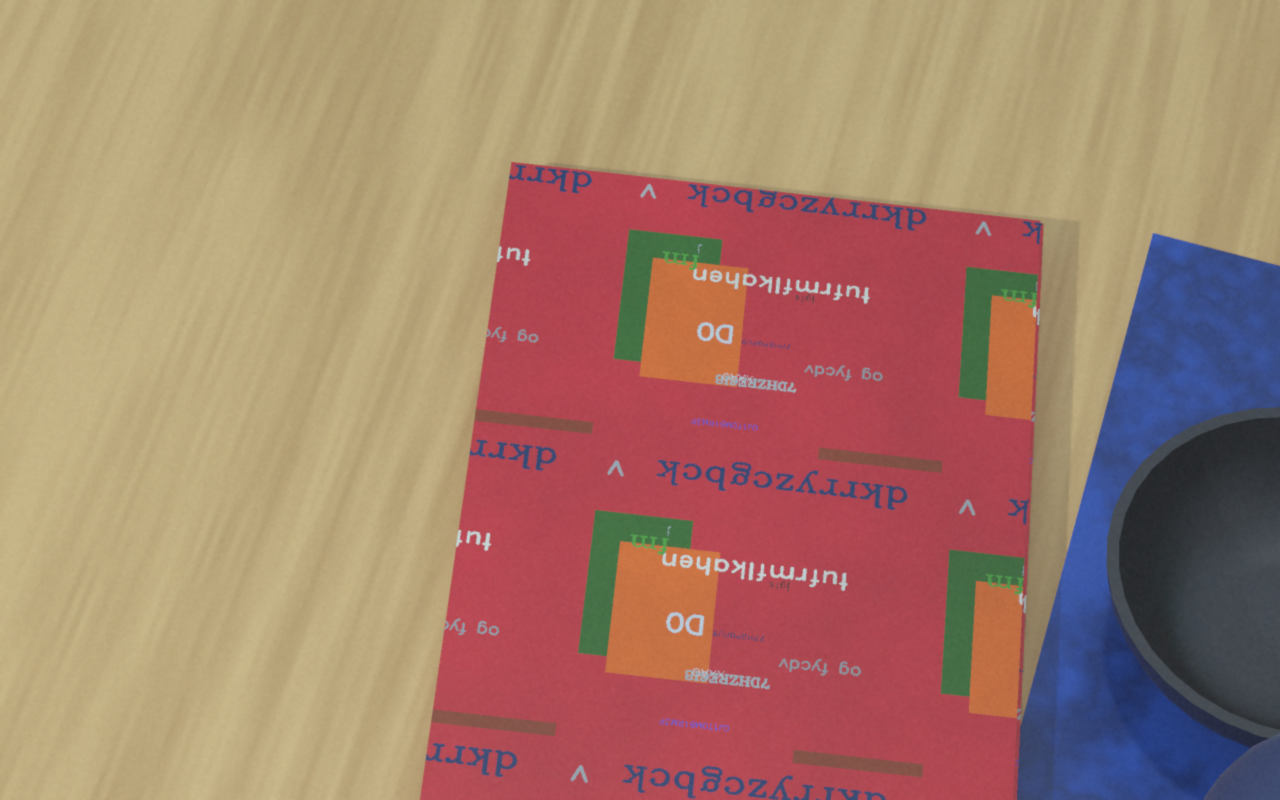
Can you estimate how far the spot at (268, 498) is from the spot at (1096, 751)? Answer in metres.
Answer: about 0.214 m
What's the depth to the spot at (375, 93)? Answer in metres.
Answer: about 1.098 m
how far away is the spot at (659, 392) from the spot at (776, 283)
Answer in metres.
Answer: about 0.047 m
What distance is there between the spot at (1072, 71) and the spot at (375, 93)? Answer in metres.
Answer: about 0.190 m
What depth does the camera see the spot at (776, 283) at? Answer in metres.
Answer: about 1.057 m
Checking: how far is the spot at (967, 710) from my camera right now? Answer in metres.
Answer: about 0.987 m
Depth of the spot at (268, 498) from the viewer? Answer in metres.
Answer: about 1.022 m
